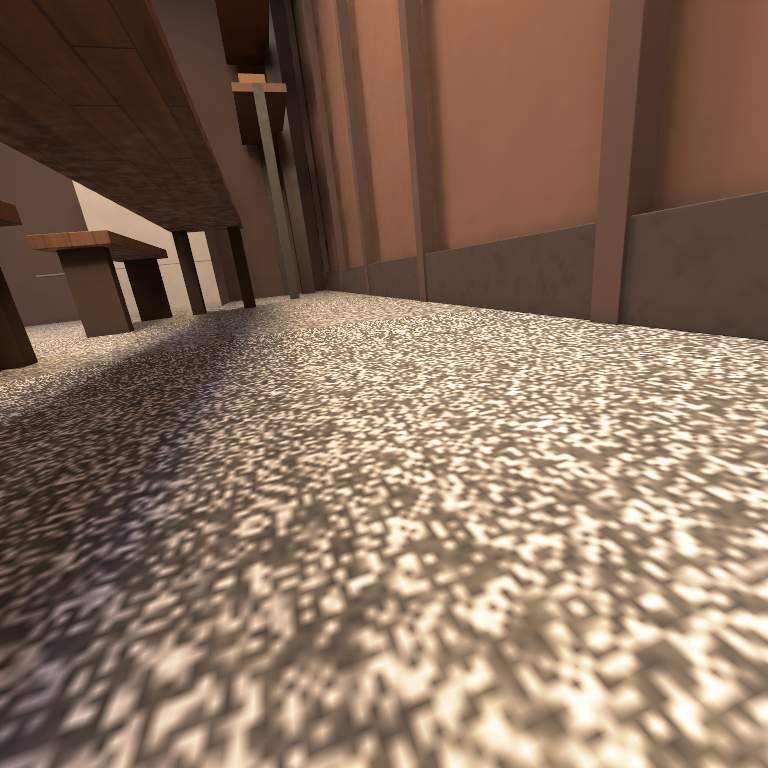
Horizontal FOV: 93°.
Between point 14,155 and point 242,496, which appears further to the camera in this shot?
point 14,155

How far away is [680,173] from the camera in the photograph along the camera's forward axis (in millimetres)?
592

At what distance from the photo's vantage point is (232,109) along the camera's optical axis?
3248 mm

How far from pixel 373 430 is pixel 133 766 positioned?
242 mm

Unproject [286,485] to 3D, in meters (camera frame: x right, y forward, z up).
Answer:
(-0.069, 0.259, -0.072)

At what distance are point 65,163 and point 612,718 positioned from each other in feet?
4.473

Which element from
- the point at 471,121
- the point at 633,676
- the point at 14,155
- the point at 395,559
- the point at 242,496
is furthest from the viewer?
the point at 14,155

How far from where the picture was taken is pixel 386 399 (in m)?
0.409

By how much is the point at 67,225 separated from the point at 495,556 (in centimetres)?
428.0

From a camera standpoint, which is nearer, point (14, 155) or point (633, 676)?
point (633, 676)

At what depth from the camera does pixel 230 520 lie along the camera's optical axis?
22.7 centimetres

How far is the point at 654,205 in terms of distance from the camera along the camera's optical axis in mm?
640

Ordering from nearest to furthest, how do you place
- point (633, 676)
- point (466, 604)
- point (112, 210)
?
point (633, 676), point (466, 604), point (112, 210)

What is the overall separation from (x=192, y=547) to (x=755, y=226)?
688 millimetres

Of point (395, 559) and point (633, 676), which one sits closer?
point (633, 676)

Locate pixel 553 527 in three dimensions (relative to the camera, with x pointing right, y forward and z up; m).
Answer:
(0.089, 0.192, -0.076)

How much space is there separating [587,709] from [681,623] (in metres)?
0.054

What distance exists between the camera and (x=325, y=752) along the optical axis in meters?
0.111

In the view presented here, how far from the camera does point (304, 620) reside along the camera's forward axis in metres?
0.155

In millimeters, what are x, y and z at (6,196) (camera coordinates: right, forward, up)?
(-3063, 2953, 1521)

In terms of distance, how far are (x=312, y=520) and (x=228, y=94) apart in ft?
13.796

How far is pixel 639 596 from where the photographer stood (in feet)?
0.490

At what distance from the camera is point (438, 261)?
1290 mm
